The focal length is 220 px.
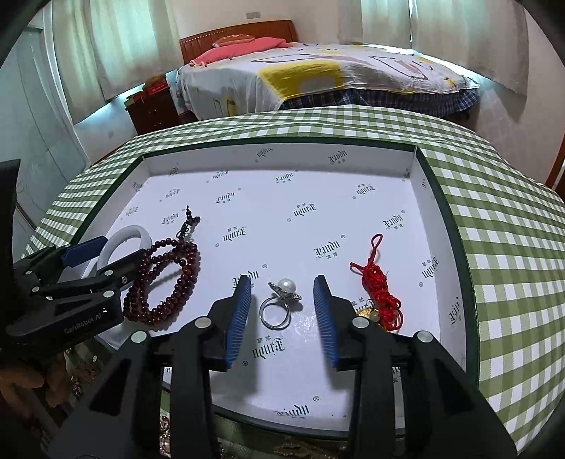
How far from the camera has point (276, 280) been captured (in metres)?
0.14

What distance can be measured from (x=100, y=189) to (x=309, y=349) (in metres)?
0.41

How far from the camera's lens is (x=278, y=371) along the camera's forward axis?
0.330ft

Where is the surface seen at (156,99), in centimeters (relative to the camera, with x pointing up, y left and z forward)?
(118.3, 116.5, 149.8)

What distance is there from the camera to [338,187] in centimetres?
18.9

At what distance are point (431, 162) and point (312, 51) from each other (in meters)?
0.91

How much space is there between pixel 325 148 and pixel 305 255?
0.11 meters

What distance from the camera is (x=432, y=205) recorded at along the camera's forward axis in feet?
0.45

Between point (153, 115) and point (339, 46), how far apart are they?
1.72 metres

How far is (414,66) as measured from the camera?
0.66 metres

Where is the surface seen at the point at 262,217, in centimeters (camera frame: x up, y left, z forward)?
(0.8, 1.6, 17.7)

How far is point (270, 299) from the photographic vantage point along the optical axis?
0.13 m

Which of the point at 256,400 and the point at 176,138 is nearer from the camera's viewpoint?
the point at 256,400

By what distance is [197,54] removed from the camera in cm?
159.8

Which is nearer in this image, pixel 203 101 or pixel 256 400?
pixel 256 400

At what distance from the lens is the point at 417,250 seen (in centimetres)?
13.6

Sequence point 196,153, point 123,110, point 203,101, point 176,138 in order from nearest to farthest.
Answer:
point 196,153, point 176,138, point 203,101, point 123,110

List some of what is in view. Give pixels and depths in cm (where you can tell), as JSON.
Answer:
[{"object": "gold charm", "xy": [368, 314]}, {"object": "pearl", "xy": [278, 303], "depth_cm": 12.8}]
